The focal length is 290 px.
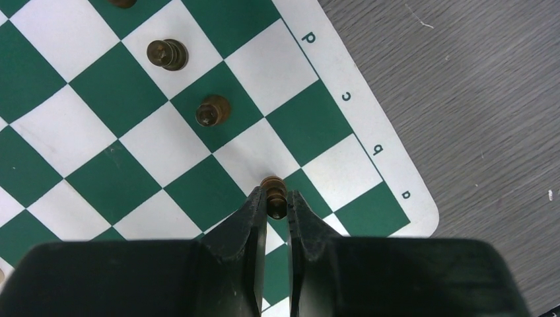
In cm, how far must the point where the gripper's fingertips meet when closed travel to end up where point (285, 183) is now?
2.5

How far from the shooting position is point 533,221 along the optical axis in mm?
195

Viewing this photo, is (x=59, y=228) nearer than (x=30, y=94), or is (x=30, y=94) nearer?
(x=30, y=94)

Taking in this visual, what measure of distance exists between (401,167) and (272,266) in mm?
105

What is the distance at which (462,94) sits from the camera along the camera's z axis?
0.17 metres

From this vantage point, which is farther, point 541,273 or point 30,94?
point 541,273

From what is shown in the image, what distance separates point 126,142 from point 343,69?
0.417 ft

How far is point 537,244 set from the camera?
201mm

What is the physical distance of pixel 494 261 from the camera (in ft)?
0.11

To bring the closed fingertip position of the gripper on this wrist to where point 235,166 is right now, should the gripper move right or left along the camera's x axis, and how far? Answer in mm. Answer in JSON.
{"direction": "left", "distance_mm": 24}

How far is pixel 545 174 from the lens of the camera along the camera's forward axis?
0.606 ft

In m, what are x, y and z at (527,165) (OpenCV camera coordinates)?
(0.160, 0.003, 0.182)

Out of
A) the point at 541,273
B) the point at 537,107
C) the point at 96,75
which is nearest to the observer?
the point at 96,75

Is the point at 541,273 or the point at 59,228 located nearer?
the point at 59,228

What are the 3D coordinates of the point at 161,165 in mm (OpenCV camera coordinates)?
(-69, 3, 165)

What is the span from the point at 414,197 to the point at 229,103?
5.07 inches

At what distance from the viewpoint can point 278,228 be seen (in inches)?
7.16

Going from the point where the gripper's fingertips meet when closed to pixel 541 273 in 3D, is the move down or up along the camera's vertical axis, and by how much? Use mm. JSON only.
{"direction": "down", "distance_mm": 65}

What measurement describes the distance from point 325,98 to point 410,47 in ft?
0.18

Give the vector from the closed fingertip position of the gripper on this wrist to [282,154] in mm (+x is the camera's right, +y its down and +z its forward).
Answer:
(4, -21, 18)

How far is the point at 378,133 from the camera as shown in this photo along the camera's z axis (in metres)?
0.17

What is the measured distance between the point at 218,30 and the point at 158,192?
98 mm

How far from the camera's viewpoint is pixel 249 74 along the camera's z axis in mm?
153

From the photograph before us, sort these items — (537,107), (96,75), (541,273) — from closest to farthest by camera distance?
1. (96,75)
2. (537,107)
3. (541,273)

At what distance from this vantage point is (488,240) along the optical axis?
197 mm

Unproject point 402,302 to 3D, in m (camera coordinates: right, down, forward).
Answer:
(0.013, 0.015, 0.030)

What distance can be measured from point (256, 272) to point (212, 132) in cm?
9.2
